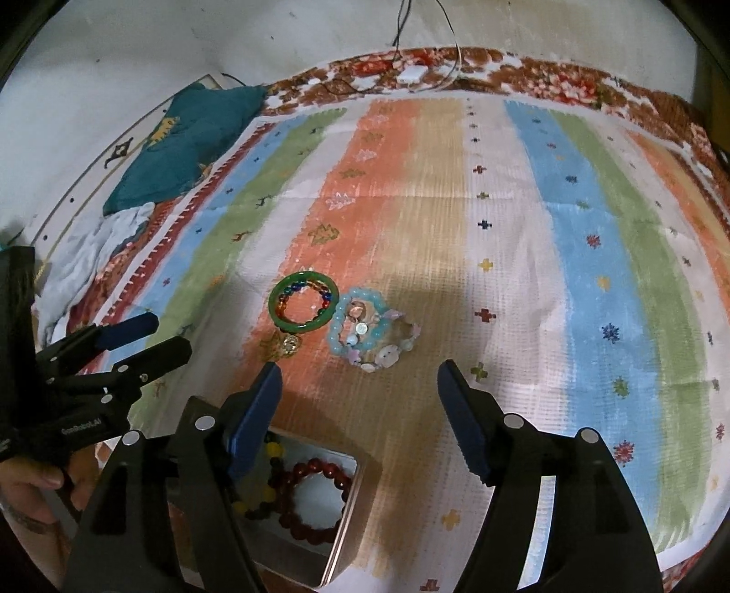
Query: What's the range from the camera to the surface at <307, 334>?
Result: 0.268 meters
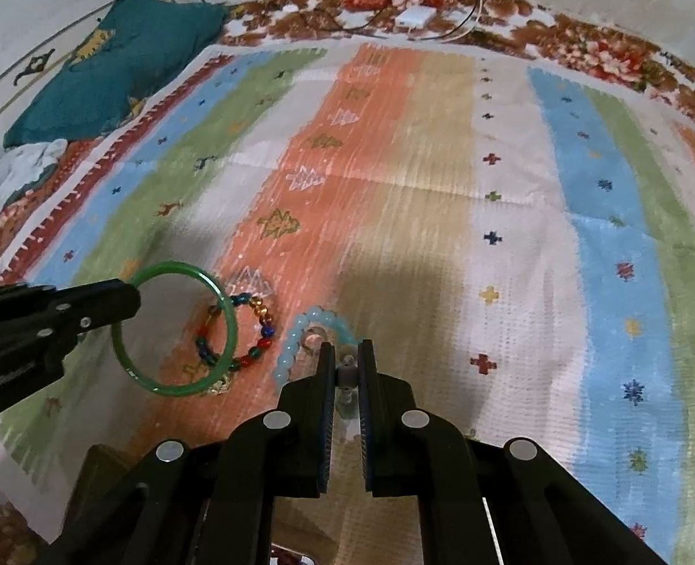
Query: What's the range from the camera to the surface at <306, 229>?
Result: 0.307 meters
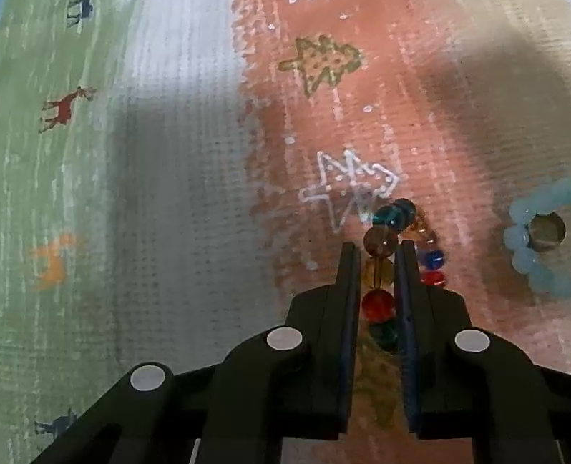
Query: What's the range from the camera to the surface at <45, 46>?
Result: 0.232 meters
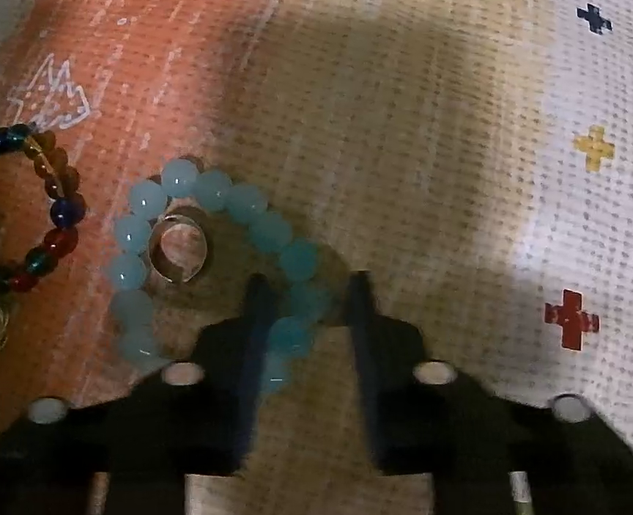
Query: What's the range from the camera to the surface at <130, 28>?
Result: 0.138 meters
